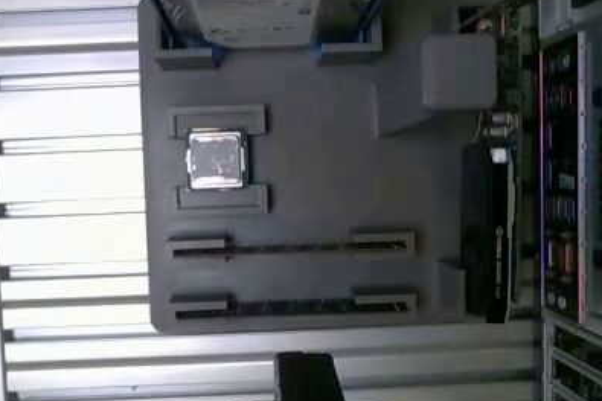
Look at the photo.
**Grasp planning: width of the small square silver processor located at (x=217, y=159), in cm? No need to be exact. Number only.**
3

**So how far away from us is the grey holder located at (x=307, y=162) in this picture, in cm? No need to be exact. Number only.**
37

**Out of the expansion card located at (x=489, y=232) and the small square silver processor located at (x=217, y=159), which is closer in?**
expansion card

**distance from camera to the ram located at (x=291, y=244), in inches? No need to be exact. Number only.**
14

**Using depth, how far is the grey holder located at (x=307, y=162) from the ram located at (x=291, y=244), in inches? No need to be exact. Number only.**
2

